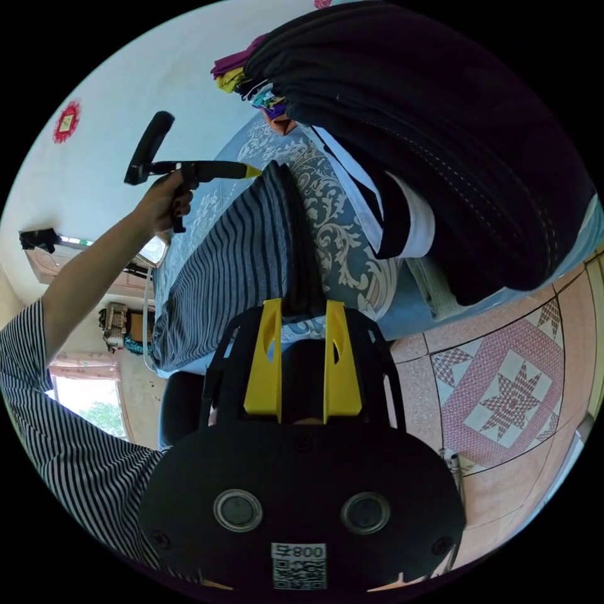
- which one is more distant the surface at x=189, y=236 or the surface at x=201, y=299
- The surface at x=189, y=236
- Does the gap between the lens and the surface at x=388, y=267 exceed 0.08 meters? (yes/no)
- Yes
- Kindly provide the distance between the surface at x=438, y=363 and the surface at x=377, y=237. Give it in m.
- About 0.769 meters
- Find which of the surface at x=438, y=363 and the surface at x=421, y=197 lies farther from the camera.
- The surface at x=438, y=363
- Is the surface at x=377, y=237 nearer to the camera than the surface at x=261, y=187, or the other way round?
- The surface at x=377, y=237
- What distance separates the surface at x=388, y=267 from the surface at x=421, y=197 in m?
- About 0.118 meters
